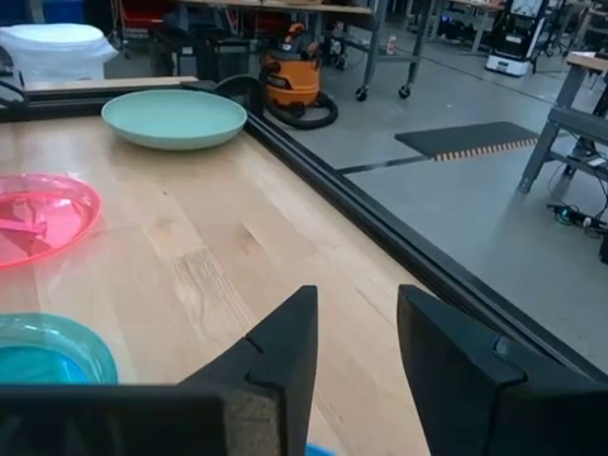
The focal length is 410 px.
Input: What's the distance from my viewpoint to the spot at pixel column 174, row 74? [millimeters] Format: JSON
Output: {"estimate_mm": 2813}
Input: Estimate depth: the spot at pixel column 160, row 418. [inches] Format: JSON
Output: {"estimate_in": 1.4}
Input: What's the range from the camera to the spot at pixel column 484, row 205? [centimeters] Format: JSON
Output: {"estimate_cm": 240.6}
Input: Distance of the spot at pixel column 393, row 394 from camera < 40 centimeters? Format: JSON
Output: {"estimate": true}
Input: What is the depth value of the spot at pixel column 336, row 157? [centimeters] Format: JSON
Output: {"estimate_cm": 270.6}
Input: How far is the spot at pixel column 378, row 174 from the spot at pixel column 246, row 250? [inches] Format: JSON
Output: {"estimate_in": 89.4}
